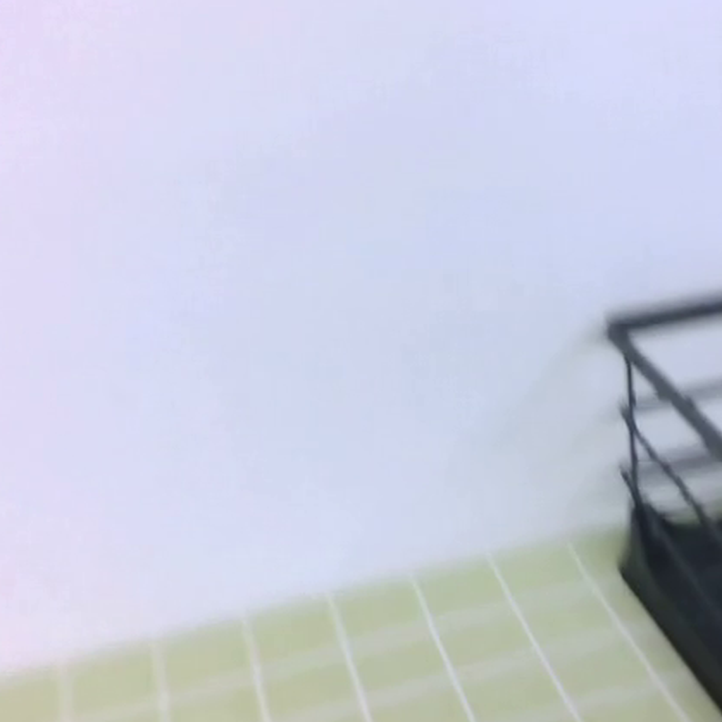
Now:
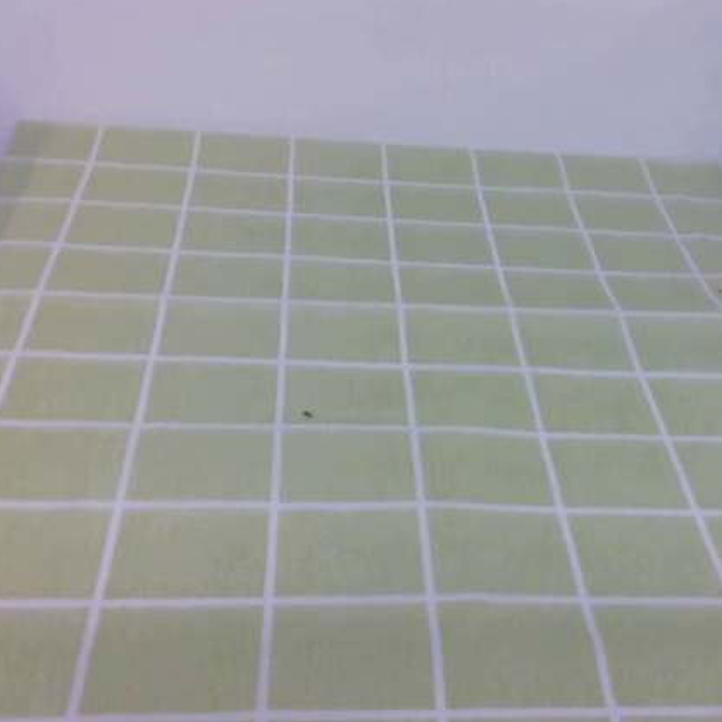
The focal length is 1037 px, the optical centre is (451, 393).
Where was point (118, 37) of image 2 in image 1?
out of view
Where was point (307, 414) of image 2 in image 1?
out of view
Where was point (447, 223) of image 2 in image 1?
[321, 713]
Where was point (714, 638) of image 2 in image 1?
out of view
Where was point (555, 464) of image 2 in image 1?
out of view
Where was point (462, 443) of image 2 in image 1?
out of view
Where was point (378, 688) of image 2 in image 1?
out of view
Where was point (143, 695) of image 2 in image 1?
out of view
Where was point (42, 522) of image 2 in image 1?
out of view
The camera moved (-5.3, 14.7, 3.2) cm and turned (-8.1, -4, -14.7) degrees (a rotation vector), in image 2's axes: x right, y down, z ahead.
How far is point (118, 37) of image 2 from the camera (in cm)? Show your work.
Same point in image 1: out of view, so can't triangulate
Estimated depth ≈ 49.6 cm
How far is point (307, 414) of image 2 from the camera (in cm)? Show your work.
Same point in image 1: out of view, so can't triangulate
Estimated depth ≈ 36.9 cm
